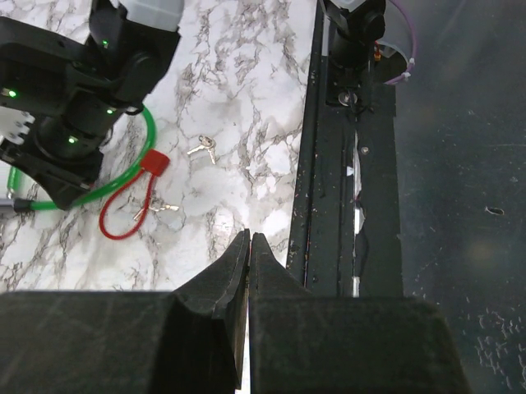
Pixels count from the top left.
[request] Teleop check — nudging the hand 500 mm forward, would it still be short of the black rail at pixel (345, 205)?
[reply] nope
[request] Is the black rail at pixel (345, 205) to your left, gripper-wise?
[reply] nope
